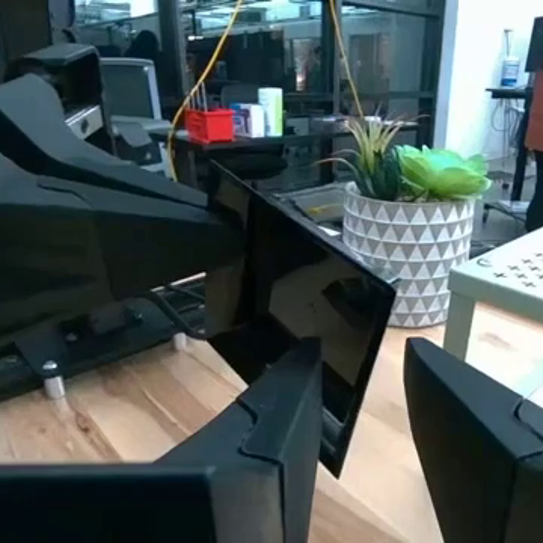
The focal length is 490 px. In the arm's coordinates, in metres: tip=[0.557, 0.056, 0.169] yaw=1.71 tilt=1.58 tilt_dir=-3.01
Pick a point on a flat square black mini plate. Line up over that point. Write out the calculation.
Flat square black mini plate: at (302, 308)
Going straight down, the gripper lands at: (367, 354)
Error right in the image ~ -0.014 m
Error up in the image ~ 0.010 m
Image right, in the arm's axes = (cos(yaw), sin(yaw)) = (cos(1.71), sin(1.71)) = (-0.139, 0.990)
Image up, in the arm's axes = (-sin(yaw), cos(yaw)) = (-0.990, -0.139)
Move = error right * image right + error up * image up = -0.014 * (-0.139, 0.990) + 0.010 * (-0.990, -0.139) = (-0.008, -0.015) m
Goal = tip + move = (0.557, 0.056) + (-0.008, -0.015) = (0.549, 0.041) m
Length of the move = sqrt((-0.008)**2 + (-0.015)**2) = 0.017 m
Already lined up (within 0.02 m)? 0.017 < 0.02, so yes
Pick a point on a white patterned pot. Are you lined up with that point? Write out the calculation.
White patterned pot: at (412, 227)
Going straight down, the gripper lands at: (367, 354)
Error right in the image ~ 0.070 m
Error up in the image ~ 0.334 m
Image right, in the arm's axes = (cos(yaw), sin(yaw)) = (cos(1.71), sin(1.71)) = (-0.139, 0.990)
Image up, in the arm's axes = (-sin(yaw), cos(yaw)) = (-0.990, -0.139)
Move = error right * image right + error up * image up = 0.070 * (-0.139, 0.990) + 0.334 * (-0.990, -0.139) = (-0.340, 0.023) m
Goal = tip + move = (0.557, 0.056) + (-0.340, 0.023) = (0.217, 0.079) m
Length of the move = sqrt((-0.340)**2 + 0.023**2) = 0.341 m
Lined up (within 0.02 m)? 0.341 >= 0.02, so no
